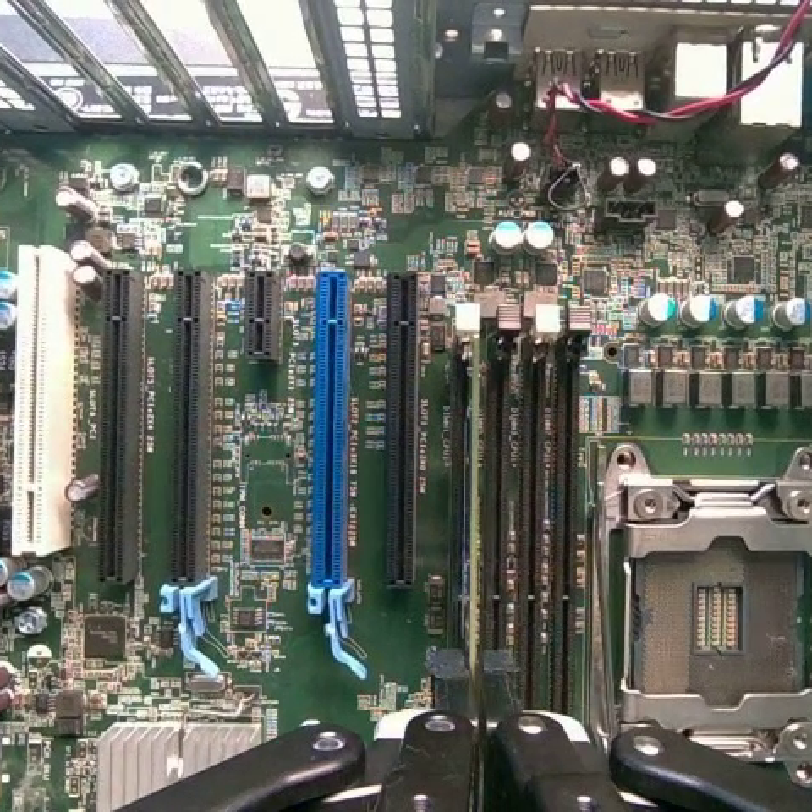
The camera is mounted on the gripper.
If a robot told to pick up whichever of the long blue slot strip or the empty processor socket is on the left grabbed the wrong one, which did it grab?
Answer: the empty processor socket
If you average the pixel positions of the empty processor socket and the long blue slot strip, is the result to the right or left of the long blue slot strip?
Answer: right
